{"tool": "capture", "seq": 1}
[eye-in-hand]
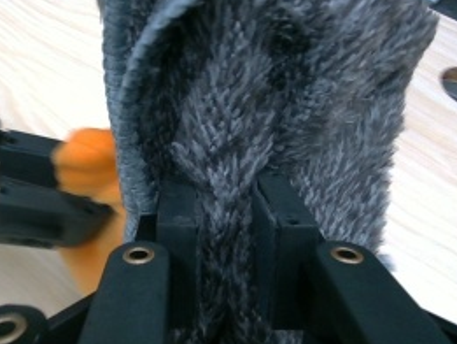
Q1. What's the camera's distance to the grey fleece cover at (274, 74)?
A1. around 3.6 in

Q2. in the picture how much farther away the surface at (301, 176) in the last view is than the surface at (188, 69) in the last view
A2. around 0.8 in

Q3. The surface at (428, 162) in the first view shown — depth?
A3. around 11.5 in

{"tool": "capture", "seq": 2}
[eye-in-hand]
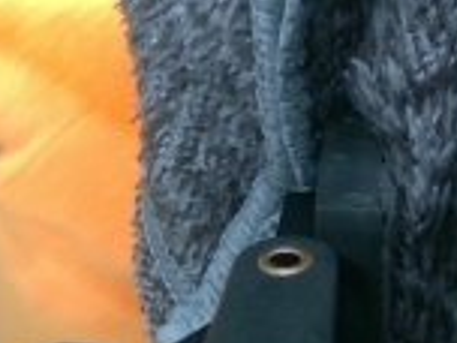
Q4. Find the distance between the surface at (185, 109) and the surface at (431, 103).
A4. around 1.7 in

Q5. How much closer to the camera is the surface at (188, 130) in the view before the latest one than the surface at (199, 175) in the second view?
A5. 1.0 in

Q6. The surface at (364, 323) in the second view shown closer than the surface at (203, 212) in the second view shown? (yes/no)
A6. yes

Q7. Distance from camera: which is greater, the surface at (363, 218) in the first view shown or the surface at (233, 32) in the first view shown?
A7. the surface at (363, 218) in the first view shown

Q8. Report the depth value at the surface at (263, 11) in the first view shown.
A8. around 3.3 in

